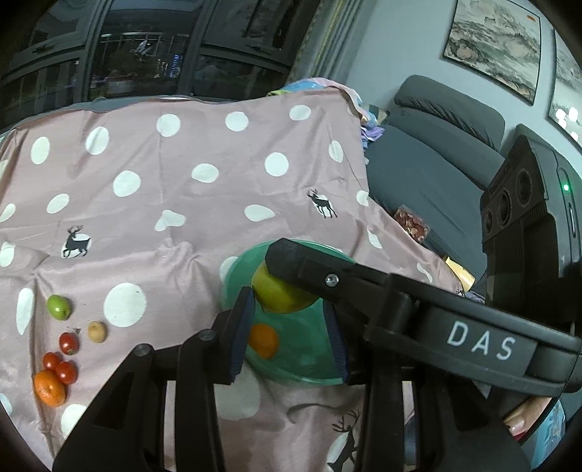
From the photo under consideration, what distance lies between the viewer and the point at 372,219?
2.212ft

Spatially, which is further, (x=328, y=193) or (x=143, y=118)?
(x=328, y=193)

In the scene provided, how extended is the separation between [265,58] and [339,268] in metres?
1.47

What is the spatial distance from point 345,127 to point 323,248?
0.50 metres

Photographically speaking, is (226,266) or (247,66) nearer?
(226,266)

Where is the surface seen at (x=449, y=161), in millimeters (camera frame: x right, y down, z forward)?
(639, -307, 700)

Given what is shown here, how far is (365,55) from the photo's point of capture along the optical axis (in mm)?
1024

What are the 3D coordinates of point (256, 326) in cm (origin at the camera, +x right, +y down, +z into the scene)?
(-4.0, 10.0, 23.6)

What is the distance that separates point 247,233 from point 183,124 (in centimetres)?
36.9

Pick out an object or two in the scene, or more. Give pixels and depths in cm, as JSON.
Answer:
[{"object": "orange fruit", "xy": [264, 340], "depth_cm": 22.3}]

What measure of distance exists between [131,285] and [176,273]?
0.244ft

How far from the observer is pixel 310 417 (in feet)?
0.59

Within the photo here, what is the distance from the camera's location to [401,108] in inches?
34.52

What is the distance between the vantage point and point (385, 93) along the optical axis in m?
1.04

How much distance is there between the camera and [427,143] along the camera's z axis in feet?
2.47

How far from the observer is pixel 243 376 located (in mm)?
192

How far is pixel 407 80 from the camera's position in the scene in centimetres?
83.2

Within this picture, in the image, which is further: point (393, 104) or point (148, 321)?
point (393, 104)
